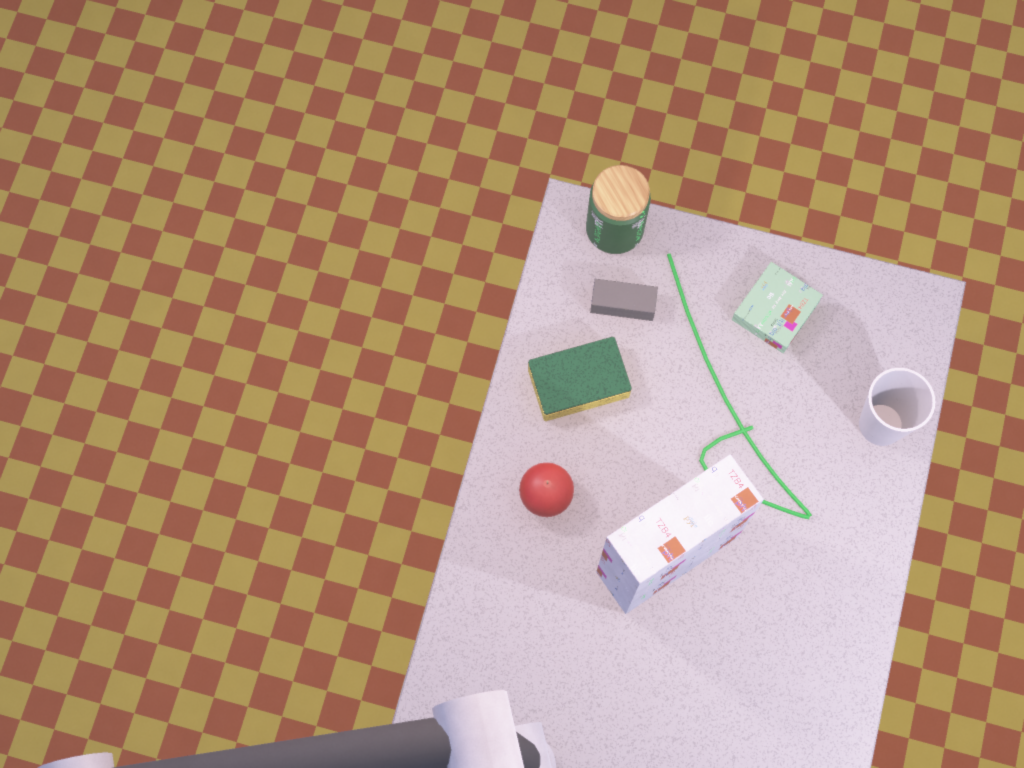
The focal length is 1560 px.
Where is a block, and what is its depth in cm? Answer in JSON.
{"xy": [624, 299], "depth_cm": 195.2}
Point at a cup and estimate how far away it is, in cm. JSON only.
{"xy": [896, 406], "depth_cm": 192.8}
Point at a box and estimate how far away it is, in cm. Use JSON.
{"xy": [677, 533], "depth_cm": 168.6}
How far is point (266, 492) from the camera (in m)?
2.597
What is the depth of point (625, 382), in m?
1.914
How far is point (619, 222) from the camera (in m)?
1.907
